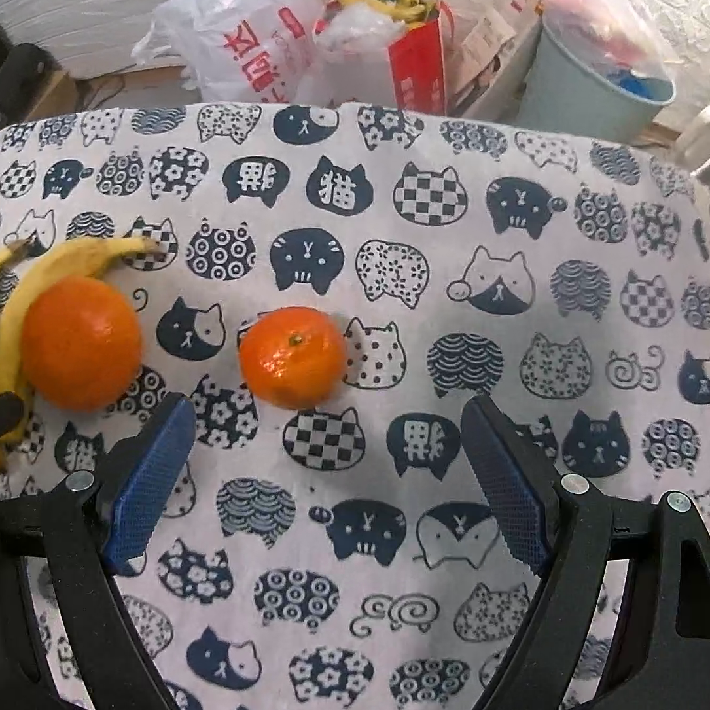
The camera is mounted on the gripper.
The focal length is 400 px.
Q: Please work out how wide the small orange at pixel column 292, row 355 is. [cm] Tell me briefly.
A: Around 5 cm across.
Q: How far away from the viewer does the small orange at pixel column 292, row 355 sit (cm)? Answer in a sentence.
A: It's about 16 cm away.
